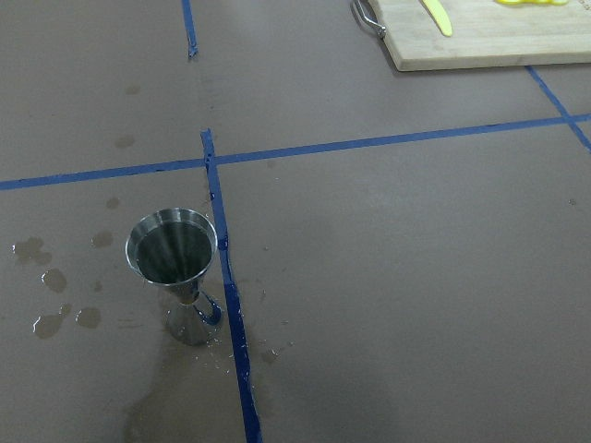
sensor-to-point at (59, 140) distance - 408 mm.
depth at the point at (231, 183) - 398 mm.
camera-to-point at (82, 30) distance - 494 mm.
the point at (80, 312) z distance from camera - 324 mm.
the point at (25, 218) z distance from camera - 361 mm.
